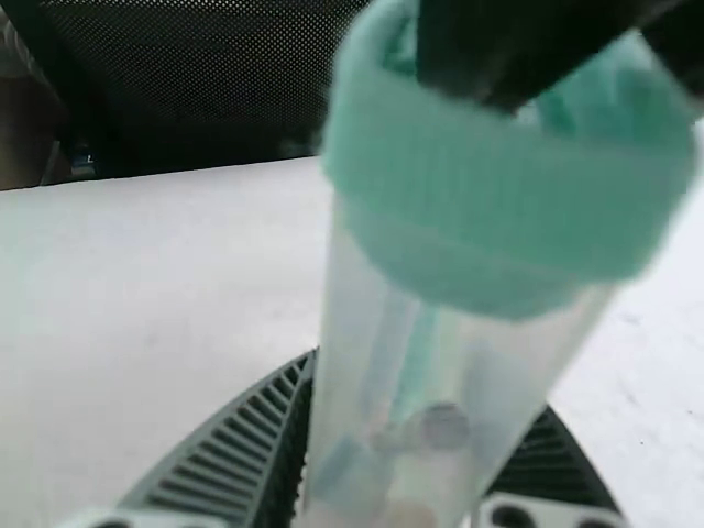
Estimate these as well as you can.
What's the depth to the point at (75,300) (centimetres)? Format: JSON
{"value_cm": 30.5}
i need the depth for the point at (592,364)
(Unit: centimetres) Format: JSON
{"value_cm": 26.2}
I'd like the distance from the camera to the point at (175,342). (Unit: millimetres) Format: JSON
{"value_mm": 280}
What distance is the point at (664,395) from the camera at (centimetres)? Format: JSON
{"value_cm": 24.6}
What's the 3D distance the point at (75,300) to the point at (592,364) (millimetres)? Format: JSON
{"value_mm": 300}
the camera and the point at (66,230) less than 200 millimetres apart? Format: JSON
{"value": false}
